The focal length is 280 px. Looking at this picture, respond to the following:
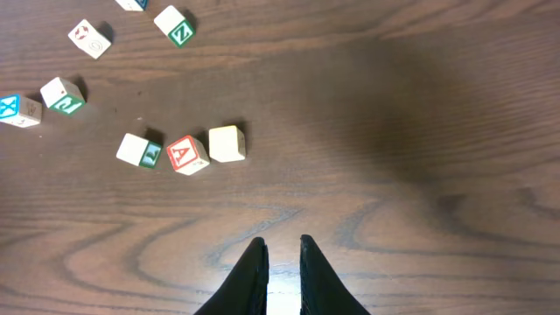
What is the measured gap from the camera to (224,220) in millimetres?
306

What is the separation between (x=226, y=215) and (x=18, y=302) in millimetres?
269

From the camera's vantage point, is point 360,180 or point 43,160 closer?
point 360,180

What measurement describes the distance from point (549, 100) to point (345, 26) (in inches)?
8.58

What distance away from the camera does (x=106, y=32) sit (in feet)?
1.278

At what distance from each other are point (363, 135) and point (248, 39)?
0.182 metres

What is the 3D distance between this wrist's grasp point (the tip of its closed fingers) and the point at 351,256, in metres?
0.206

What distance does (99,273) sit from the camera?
0.319 m

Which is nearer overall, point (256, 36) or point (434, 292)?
point (434, 292)

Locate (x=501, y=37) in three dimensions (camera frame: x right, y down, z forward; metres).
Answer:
(0.237, -0.126, 0.297)

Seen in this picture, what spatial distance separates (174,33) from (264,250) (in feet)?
1.100

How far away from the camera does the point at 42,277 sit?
331 millimetres

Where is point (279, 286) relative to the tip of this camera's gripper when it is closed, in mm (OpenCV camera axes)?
(2, 96, 188)

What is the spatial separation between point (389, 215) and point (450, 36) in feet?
0.678

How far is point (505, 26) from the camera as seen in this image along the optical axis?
0.299 meters

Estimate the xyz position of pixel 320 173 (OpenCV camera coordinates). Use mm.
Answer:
(46, 18, 299)

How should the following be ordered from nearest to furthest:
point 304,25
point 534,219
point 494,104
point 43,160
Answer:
point 534,219, point 494,104, point 304,25, point 43,160

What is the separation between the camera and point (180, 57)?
1.182 feet

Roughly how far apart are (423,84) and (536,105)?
107 mm

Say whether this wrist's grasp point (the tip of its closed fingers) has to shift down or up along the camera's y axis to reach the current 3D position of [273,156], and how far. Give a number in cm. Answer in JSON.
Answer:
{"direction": "up", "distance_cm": 3.5}

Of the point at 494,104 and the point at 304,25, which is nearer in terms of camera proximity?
the point at 494,104

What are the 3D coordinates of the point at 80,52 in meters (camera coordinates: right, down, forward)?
(-0.274, -0.145, 0.390)

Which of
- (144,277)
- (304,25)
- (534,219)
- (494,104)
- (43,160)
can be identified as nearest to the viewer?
(534,219)

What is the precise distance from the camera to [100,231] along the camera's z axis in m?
0.330

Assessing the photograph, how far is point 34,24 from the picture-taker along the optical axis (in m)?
0.416

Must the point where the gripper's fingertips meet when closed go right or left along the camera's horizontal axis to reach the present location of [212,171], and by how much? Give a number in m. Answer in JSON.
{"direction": "left", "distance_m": 0.073}

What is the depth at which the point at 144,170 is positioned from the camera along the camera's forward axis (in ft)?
1.101
